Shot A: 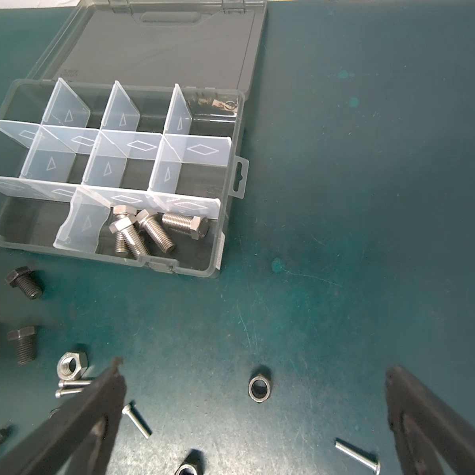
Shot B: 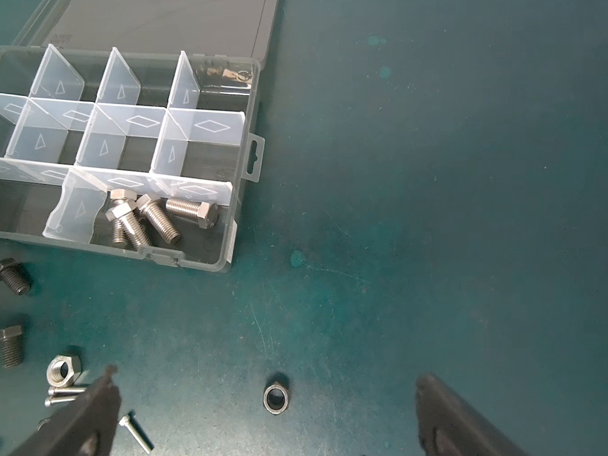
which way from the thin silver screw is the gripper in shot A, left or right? Left
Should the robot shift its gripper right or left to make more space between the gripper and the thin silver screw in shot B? Right
